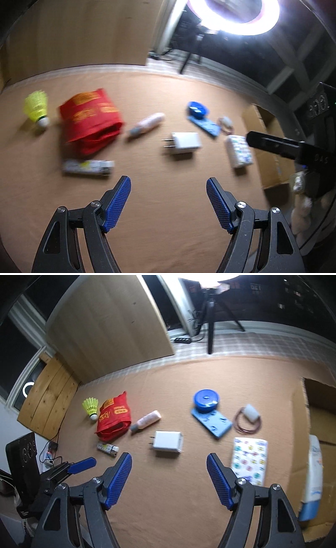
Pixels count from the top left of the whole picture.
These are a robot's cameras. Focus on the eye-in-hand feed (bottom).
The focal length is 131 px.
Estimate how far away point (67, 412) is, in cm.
55.8
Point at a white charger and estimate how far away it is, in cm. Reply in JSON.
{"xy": [168, 444], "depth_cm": 22.2}
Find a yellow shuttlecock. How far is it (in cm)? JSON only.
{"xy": [91, 407], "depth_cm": 37.7}
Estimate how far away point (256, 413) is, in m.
0.189
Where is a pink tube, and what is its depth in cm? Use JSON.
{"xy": [145, 420], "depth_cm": 27.4}
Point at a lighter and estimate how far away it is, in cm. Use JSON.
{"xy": [107, 448], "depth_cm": 29.5}
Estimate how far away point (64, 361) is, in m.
0.524
